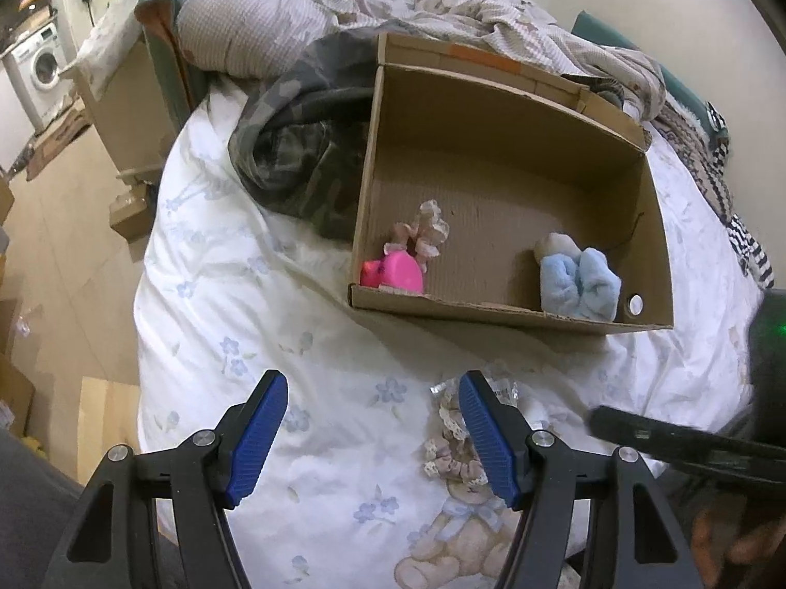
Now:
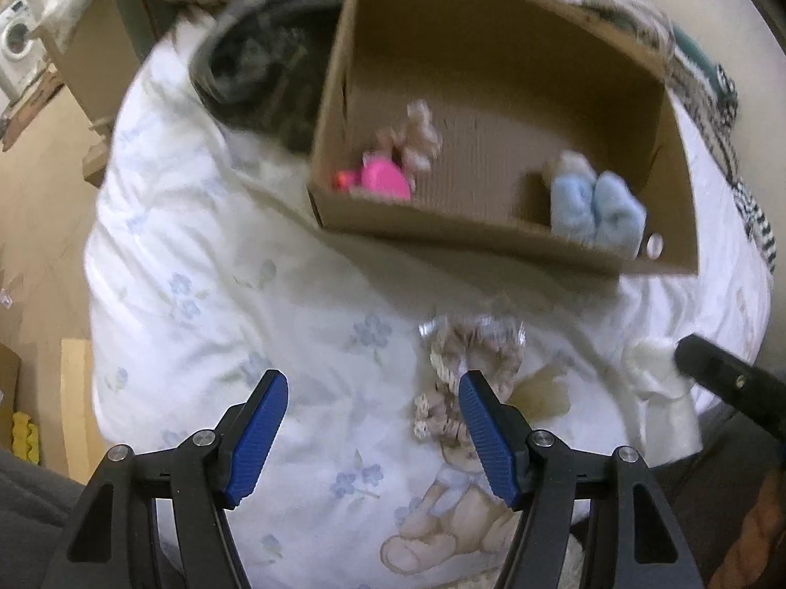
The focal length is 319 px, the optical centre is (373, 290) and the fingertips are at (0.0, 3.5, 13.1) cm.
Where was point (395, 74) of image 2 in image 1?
[409, 165]
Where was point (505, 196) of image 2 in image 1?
[502, 274]
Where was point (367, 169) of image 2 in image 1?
[388, 259]
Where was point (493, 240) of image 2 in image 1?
[492, 317]
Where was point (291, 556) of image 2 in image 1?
[316, 574]
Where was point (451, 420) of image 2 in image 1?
[455, 460]
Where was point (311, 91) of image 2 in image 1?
[340, 186]
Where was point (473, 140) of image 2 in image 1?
[475, 224]
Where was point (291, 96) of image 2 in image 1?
[322, 187]
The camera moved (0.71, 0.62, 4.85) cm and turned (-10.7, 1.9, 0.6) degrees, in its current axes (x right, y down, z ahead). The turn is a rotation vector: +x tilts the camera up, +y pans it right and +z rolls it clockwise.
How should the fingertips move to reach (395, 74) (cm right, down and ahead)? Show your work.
In image 1: (409, 165)
Lens distortion: too large to triangulate
Estimated depth ≈ 22.7 cm
Right of the camera ≈ 1.9 cm
Down from the camera ≈ -18.5 cm
From the fingertips = (right, down, depth) − fingertips = (1.9, -18.5, 22.7) − (0.0, 3.5, 13.1) = (1.9, -22.0, 9.6) cm
Would the fingertips close on that exact spot? no
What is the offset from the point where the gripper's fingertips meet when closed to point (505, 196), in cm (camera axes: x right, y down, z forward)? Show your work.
In image 1: (502, 274)
Lens distortion: too large to triangulate
Estimated depth ≈ 22.9 cm
Right of the camera ≈ 10.4 cm
Down from the camera ≈ -7.4 cm
From the fingertips = (right, down, depth) − fingertips = (10.4, -7.4, 22.9) − (0.0, 3.5, 13.1) = (10.4, -10.9, 9.8) cm
Would the fingertips close on that exact spot? no
